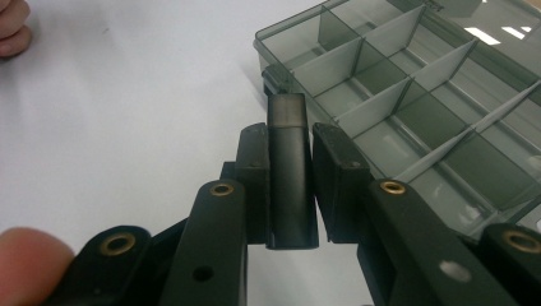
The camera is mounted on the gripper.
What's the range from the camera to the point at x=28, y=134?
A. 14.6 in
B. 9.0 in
B
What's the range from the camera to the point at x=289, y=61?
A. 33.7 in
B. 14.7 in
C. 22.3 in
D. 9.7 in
D
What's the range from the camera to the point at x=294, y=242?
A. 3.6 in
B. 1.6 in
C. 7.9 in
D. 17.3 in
A
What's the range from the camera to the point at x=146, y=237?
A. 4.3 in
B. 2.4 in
B
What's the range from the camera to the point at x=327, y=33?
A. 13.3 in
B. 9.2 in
B
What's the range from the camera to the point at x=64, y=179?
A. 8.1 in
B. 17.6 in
A
